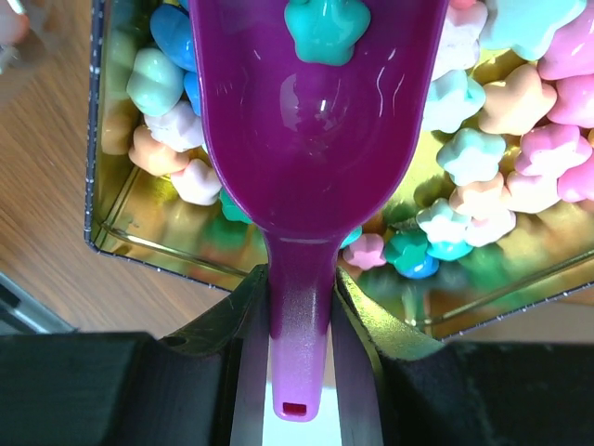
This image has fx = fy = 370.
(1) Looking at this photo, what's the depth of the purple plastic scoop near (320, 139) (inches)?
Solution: 4.0 inches
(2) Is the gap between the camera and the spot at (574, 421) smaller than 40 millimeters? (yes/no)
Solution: yes
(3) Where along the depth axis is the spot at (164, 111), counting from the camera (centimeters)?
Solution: 12.7 centimeters
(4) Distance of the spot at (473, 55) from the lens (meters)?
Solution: 0.105 meters
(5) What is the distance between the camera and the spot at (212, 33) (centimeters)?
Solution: 8.7 centimeters
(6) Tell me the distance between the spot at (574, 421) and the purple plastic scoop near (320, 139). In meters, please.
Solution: 0.085 meters
